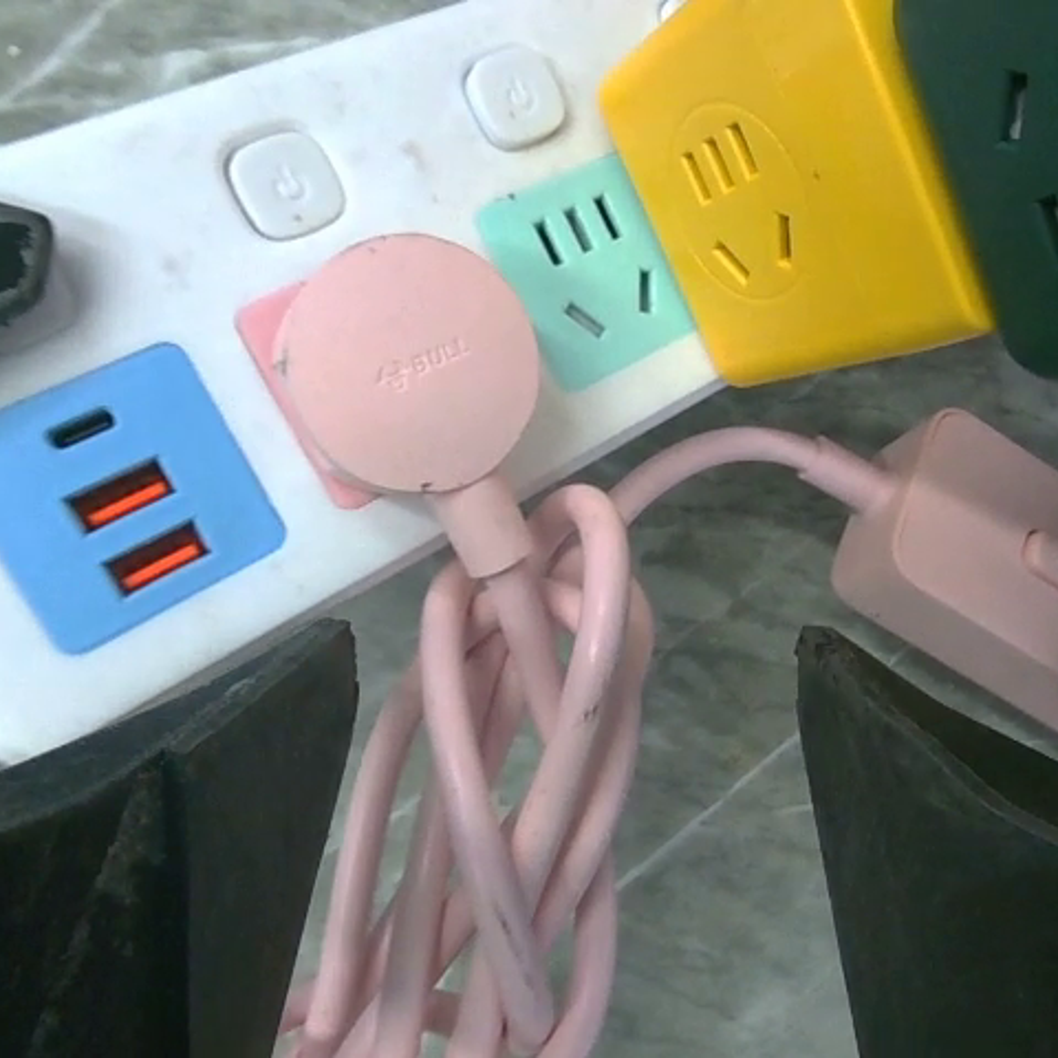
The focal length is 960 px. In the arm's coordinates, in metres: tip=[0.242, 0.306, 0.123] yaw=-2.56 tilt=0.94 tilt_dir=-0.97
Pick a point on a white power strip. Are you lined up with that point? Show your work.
White power strip: pixel (360, 142)
Spot straight below the gripper: (571, 644)
Error right in the image ≈ -0.033 m
Error up in the image ≈ 0.078 m
Image right, in the arm's axes = (cos(yaw), sin(yaw)) = (cos(-2.56), sin(-2.56)) = (-0.836, -0.549)
Image up, in the arm's axes = (-sin(yaw), cos(yaw)) = (0.549, -0.836)
Move = error right · image right + error up · image up = -0.033 · (-0.836, -0.549) + 0.078 · (0.549, -0.836) = (0.070, -0.047) m
New position = tip + move = (0.242, 0.306) + (0.070, -0.047) = (0.312, 0.259) m
Length of the move = √(0.070² + (-0.047)²) = 0.084 m
Lined up (within 0.02 m)? 0.084 ≥ 0.02, so no
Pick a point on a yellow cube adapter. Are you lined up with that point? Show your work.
Yellow cube adapter: pixel (763, 115)
Spot straight below the gripper: (571, 644)
Error right in the image ≈ 0.029 m
Error up in the image ≈ 0.077 m
Image right, in the arm's axes = (cos(yaw), sin(yaw)) = (cos(-2.56), sin(-2.56)) = (-0.836, -0.549)
Image up, in the arm's axes = (-sin(yaw), cos(yaw)) = (0.549, -0.836)
Move = error right · image right + error up · image up = 0.029 · (-0.836, -0.549) + 0.077 · (0.549, -0.836) = (0.018, -0.080) m
New position = tip + move = (0.242, 0.306) + (0.018, -0.080) = (0.260, 0.226) m
Length of the move = √(0.018² + (-0.080)²) = 0.082 m
Lined up (within 0.02 m)? 0.082 ≥ 0.02, so no
